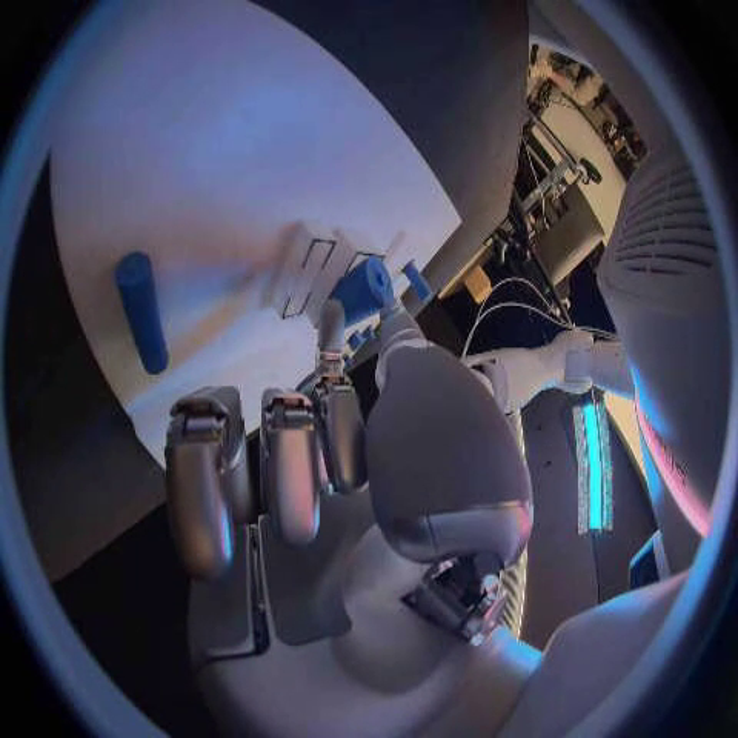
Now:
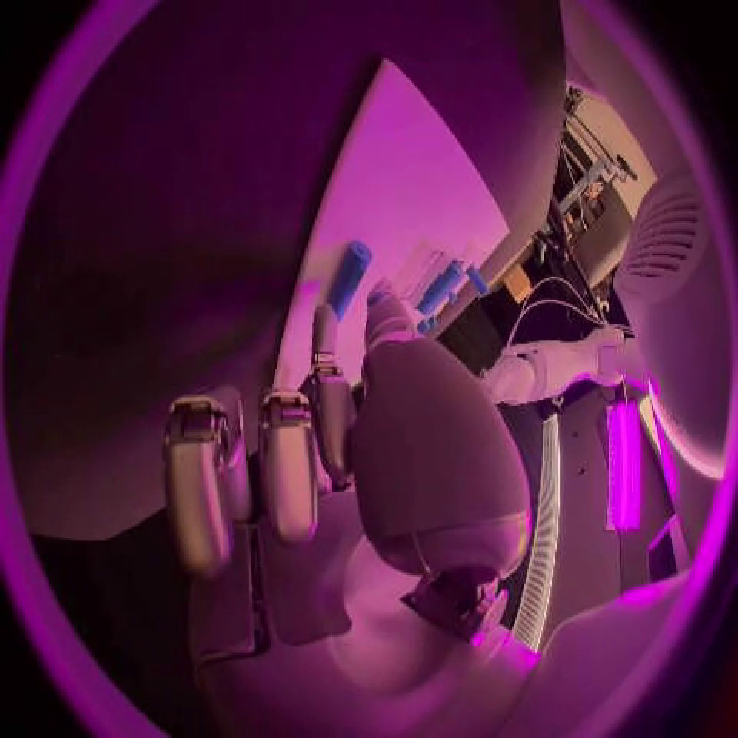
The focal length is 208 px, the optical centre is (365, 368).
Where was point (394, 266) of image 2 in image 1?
[259, 276]
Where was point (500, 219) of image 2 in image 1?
[448, 204]
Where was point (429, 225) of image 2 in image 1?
[306, 203]
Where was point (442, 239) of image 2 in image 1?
[344, 226]
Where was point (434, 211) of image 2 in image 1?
[307, 178]
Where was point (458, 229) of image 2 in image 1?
[376, 212]
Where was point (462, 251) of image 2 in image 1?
[391, 245]
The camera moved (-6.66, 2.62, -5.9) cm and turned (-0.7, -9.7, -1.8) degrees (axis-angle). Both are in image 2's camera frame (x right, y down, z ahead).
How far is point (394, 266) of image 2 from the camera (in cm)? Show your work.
Same point in image 1: (259, 276)
Lens distortion: too large to triangulate
Estimated depth ≈ 17.4 cm
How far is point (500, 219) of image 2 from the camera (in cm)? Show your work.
Same point in image 1: (448, 204)
Lens distortion: too large to triangulate
Estimated depth ≈ 24.0 cm
